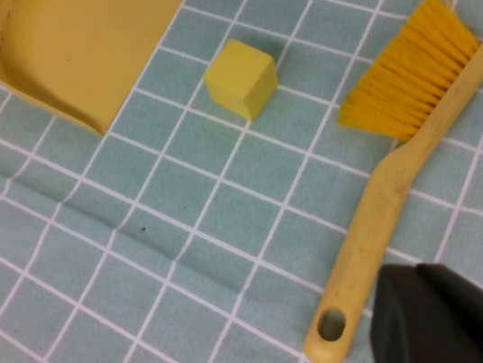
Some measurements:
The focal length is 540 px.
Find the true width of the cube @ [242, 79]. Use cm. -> 4.7cm
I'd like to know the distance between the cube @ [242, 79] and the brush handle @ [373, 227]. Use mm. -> 121mm
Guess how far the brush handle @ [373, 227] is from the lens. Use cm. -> 31.5cm
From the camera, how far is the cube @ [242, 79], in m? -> 0.350m
